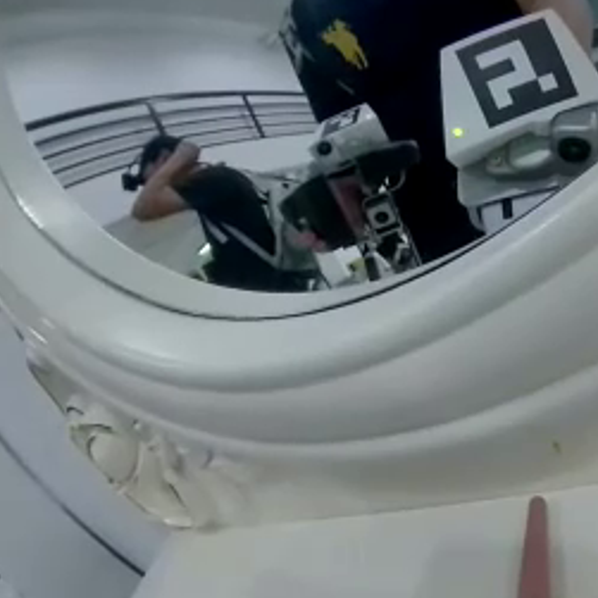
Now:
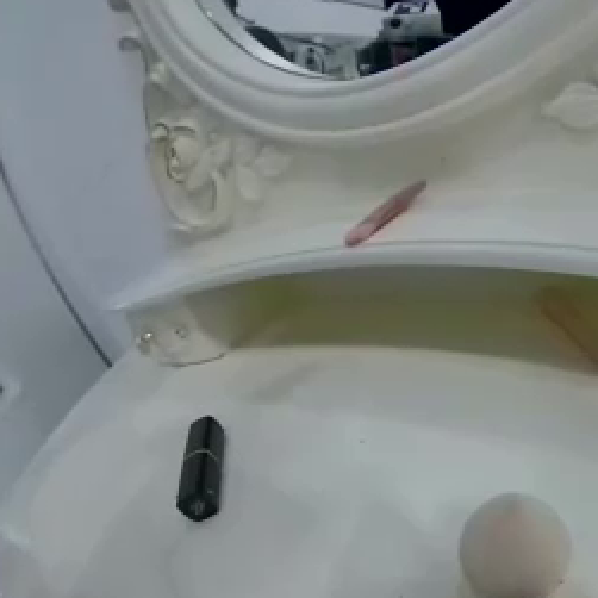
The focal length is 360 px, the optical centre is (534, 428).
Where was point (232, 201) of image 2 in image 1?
[206, 503]
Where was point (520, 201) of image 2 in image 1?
out of view
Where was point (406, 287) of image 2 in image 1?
out of view
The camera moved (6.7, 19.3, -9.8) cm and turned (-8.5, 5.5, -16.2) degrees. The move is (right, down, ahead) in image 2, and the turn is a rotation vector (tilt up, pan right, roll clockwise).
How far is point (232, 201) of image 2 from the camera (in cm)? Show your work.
Match in image 1: (206, 503)
Lens distortion: too large to triangulate
Estimated depth ≈ 27.4 cm
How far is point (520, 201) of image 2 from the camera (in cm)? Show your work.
Match in image 1: out of view, so can't triangulate
Estimated depth ≈ 21.4 cm
